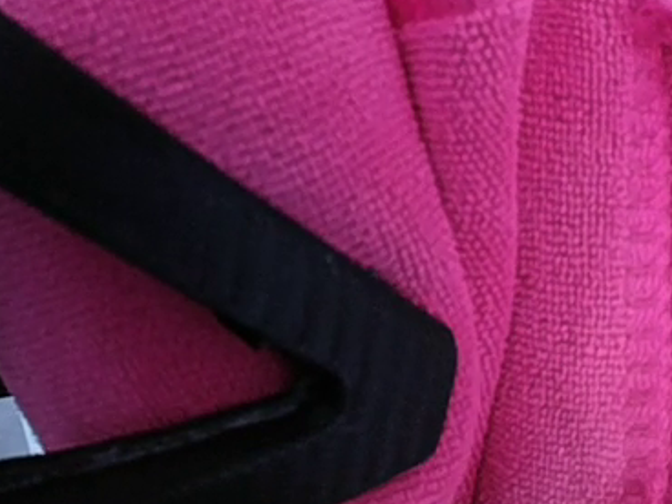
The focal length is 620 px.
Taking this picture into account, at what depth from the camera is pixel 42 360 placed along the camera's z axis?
2.12 inches

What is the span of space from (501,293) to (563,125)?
0.020m

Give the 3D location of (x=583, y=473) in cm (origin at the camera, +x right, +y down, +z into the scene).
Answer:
(3.1, 2.7, 6.9)

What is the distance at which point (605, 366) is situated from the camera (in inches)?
2.63

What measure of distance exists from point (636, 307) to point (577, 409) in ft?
0.045

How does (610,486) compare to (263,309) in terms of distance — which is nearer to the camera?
(263,309)

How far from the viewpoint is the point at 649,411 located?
66 millimetres

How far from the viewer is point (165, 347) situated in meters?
0.053

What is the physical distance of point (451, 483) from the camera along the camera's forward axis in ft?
0.219

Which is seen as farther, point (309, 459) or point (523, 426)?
point (523, 426)

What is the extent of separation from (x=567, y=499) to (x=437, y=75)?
5.3cm

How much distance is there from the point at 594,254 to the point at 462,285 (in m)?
0.016

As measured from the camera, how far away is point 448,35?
61 mm

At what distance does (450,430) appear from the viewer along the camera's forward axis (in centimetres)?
6.4

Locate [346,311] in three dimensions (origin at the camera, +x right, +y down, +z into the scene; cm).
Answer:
(0.1, 0.5, 5.2)

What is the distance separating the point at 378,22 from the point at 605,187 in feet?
0.100

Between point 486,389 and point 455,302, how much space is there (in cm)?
1.5

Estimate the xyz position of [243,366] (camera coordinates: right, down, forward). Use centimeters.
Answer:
(-0.8, 1.0, 5.5)

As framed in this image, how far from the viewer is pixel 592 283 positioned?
6.6 cm

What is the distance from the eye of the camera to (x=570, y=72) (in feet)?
0.206
